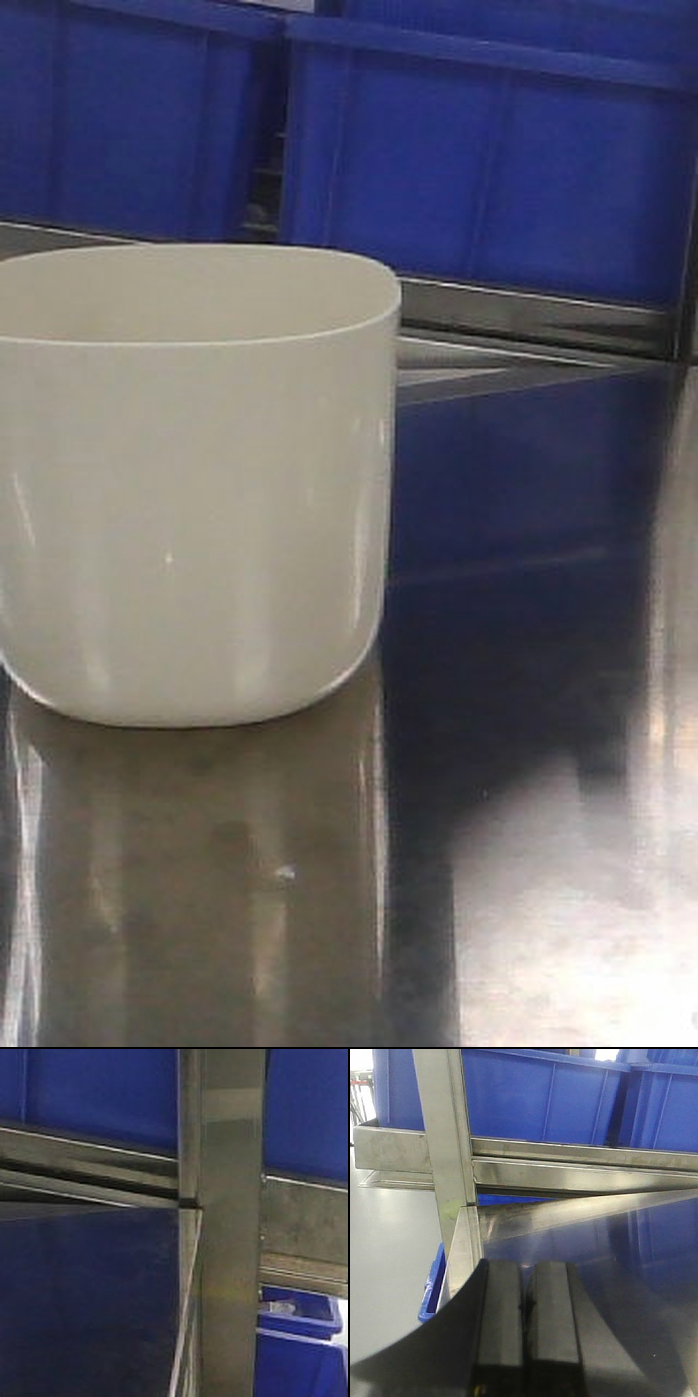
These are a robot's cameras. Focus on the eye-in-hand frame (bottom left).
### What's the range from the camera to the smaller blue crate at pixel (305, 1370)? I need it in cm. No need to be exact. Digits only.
120

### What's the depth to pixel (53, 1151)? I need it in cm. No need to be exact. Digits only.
65

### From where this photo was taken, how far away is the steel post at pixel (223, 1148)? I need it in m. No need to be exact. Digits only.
0.62

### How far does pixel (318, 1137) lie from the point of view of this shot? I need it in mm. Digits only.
674

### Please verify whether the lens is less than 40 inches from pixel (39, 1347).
Yes.

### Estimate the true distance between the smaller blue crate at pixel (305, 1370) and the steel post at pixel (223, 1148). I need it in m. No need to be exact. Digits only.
0.67

